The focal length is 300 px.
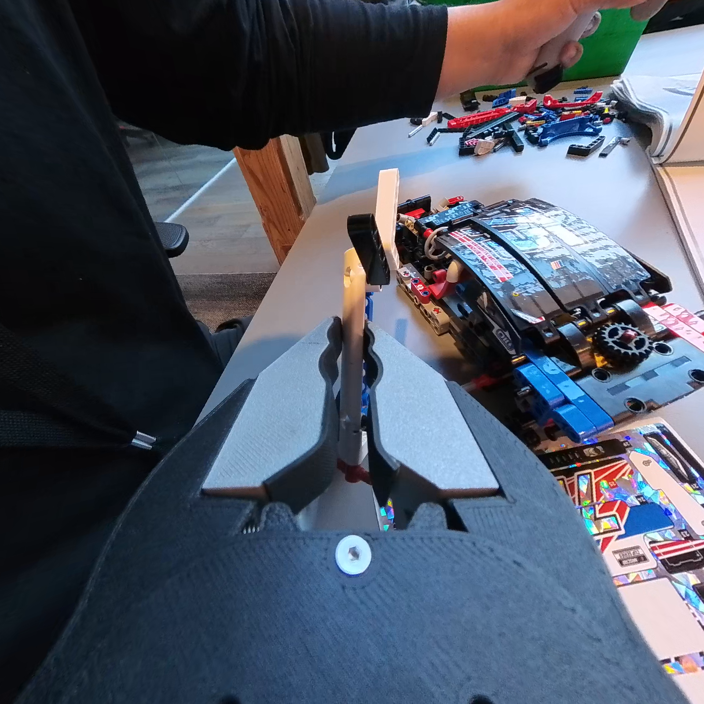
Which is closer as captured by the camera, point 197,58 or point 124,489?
point 124,489

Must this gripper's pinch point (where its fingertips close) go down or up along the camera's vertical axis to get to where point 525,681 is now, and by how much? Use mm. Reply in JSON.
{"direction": "down", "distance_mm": 56}

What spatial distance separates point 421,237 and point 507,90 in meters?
0.536

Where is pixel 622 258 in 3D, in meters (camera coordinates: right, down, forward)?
(0.138, -0.048, 0.151)

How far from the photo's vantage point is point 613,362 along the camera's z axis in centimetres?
13.3

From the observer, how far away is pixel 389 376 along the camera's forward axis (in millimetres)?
97

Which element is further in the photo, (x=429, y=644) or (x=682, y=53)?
(x=682, y=53)

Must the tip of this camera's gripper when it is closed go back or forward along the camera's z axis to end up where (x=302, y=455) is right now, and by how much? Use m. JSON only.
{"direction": "back", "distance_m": 0.083}

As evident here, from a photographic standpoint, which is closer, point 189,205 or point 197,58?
point 197,58

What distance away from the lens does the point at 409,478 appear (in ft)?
0.220

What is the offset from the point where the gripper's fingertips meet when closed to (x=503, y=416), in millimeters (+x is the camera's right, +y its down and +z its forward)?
(91, 52, 23)

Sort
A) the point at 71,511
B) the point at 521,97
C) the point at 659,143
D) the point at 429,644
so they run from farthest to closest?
the point at 521,97 → the point at 659,143 → the point at 71,511 → the point at 429,644

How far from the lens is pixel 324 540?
0.052 meters

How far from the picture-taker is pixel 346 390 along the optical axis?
0.132m

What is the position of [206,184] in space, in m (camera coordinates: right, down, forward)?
(-1.222, -1.403, 2.476)

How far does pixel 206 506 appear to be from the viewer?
6.0 centimetres

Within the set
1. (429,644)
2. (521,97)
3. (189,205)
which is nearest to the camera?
(429,644)

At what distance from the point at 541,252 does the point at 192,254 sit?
6.565 feet

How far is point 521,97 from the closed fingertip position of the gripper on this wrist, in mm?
571

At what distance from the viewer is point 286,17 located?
0.263 meters

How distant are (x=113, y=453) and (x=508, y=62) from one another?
1.592 ft

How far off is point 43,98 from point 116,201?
0.053 meters

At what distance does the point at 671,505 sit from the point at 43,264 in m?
0.336

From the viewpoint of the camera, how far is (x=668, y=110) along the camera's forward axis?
33.4 centimetres

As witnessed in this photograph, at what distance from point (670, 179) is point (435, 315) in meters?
0.283

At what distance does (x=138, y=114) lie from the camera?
0.273m

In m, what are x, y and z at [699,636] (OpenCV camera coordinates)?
(0.131, 0.107, 0.112)
